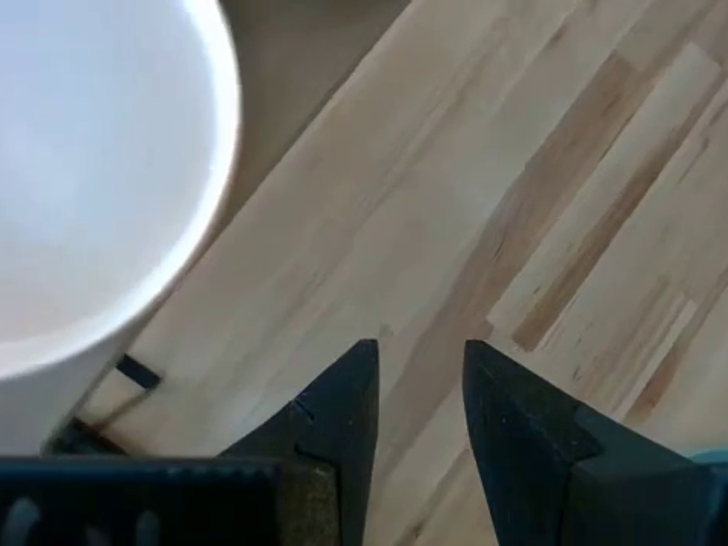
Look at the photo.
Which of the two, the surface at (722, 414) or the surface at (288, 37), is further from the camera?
The surface at (722, 414)
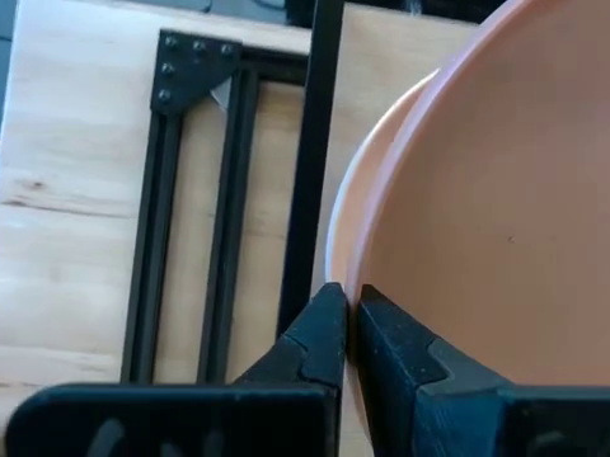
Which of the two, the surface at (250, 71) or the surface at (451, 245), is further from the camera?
The surface at (250, 71)
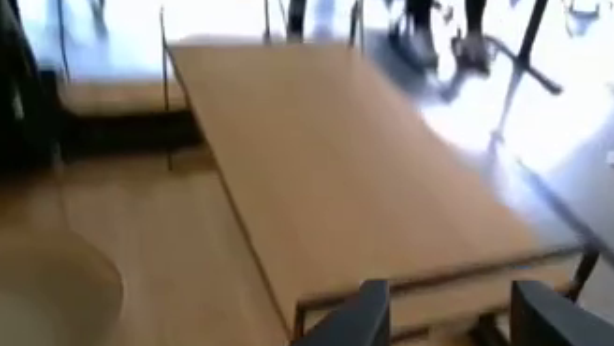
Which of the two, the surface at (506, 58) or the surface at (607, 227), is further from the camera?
The surface at (506, 58)
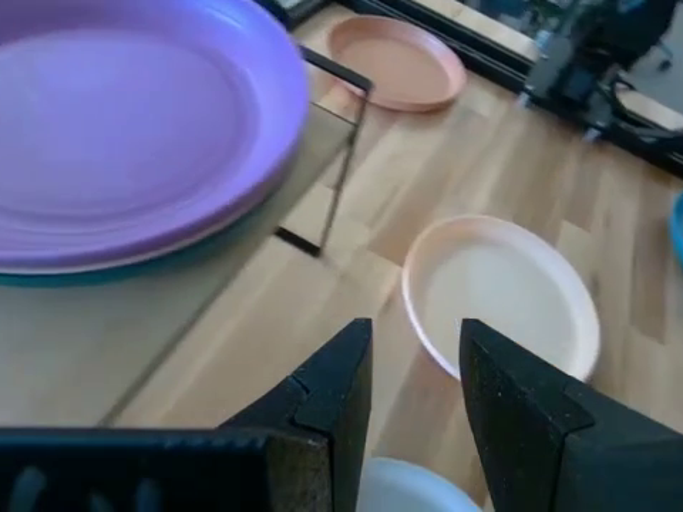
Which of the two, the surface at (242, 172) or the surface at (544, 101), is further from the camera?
The surface at (544, 101)
